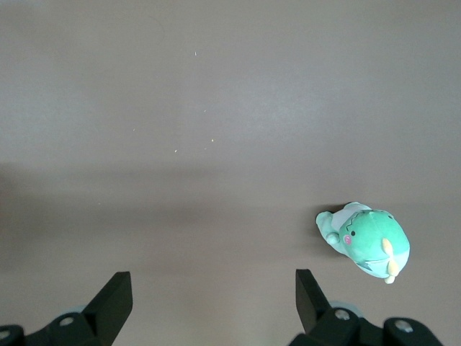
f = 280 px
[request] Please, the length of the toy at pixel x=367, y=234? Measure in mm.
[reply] Roughly 154 millimeters at its longest.
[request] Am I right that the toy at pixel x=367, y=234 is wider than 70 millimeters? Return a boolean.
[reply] true
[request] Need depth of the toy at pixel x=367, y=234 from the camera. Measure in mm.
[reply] It's roughly 442 millimeters from the lens.
